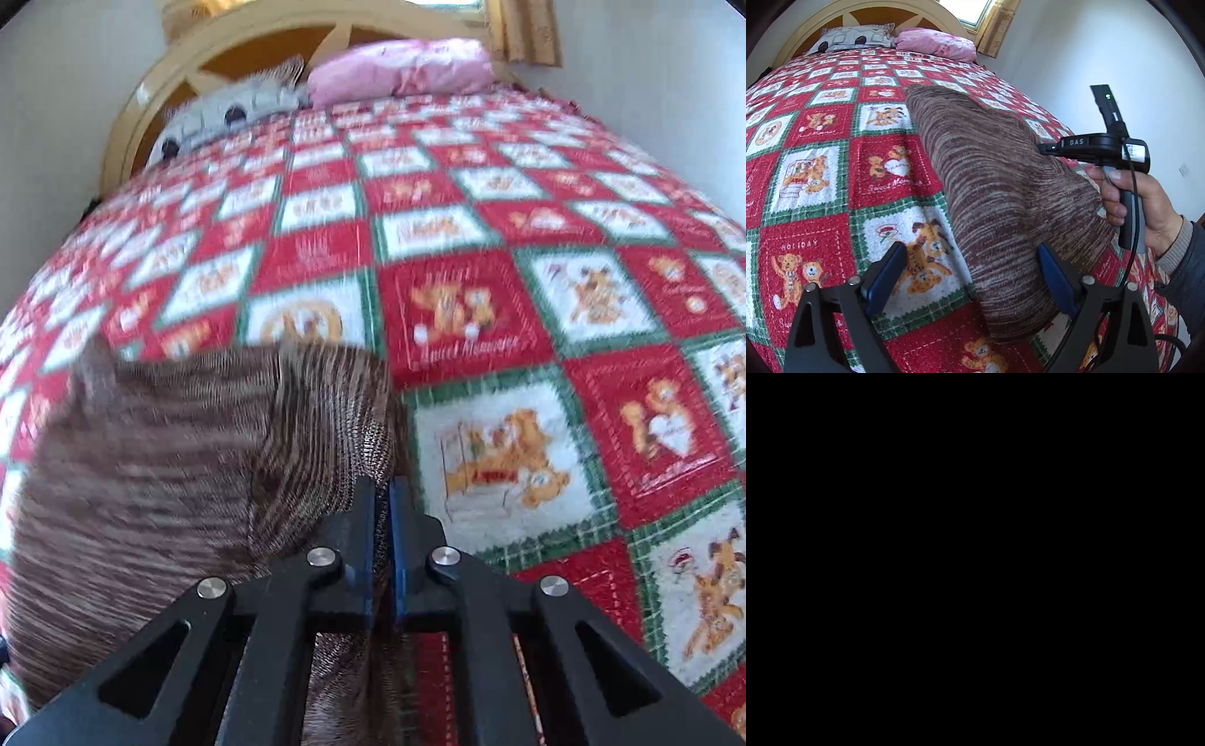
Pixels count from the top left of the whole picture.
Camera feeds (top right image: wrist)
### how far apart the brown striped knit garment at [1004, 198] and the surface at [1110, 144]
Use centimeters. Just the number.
14.5

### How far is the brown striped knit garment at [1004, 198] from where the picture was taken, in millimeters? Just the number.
121

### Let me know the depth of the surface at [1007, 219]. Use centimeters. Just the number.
11.2

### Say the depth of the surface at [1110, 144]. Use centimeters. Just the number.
14.1

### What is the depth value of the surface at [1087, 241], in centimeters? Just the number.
15.2

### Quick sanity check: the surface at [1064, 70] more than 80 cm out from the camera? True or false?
true

